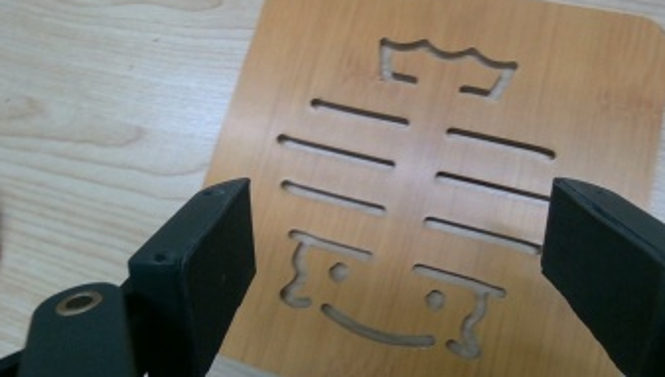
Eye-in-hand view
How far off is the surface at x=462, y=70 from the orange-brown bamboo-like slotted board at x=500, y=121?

~2.2 cm

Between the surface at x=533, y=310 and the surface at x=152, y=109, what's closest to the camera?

the surface at x=533, y=310

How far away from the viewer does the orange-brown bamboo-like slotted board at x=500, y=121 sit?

~13.8 cm

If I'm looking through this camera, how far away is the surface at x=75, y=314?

~6.3 cm

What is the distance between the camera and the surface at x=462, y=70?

~14.3 cm

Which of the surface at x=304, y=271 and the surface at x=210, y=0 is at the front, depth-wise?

the surface at x=304, y=271

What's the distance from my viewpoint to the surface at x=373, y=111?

~14.7 cm

